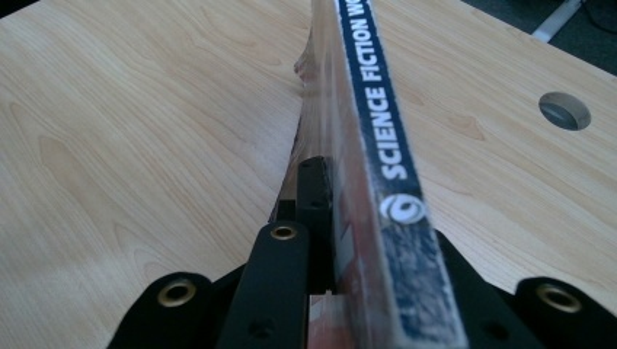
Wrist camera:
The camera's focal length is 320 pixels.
The distance between the lens and the spot at pixel (x=488, y=146) is 29.8 cm.
The scene depth at the spot at pixel (x=505, y=246) is 25.4 cm.
The segment joining the spot at pixel (x=505, y=246) and the spot at pixel (x=512, y=77) has a length of 19.5 cm.
The distance separating the spot at pixel (x=233, y=29) and the spot at pixel (x=69, y=333) is roughly 33.0 cm.
From the spot at pixel (x=536, y=165) to the spot at pixel (x=588, y=144) it is 6.2 cm.
The estimated depth of the spot at pixel (x=588, y=144) from the camera is 30.0 cm.
In camera coordinates, the spot at pixel (x=233, y=29) has a depth of 36.9 cm.
